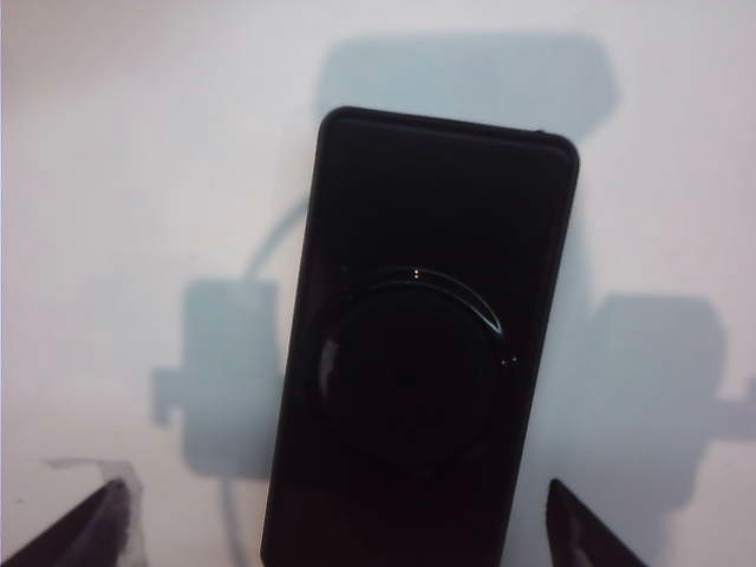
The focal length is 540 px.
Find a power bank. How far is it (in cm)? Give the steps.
Location: (425, 331)
Edges: (291, 333), (538, 367)
Apparent size = sqrt((538 - 291)^2 + (367 - 333)^2) = 249 px
Actual size: about 7.1 cm
Depth = focal length * actual size / apparent size = 540 * 7.1 / 249 = 15.4 cm
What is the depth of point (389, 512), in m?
0.158
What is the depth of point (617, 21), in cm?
15.1
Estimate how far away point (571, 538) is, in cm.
8.6
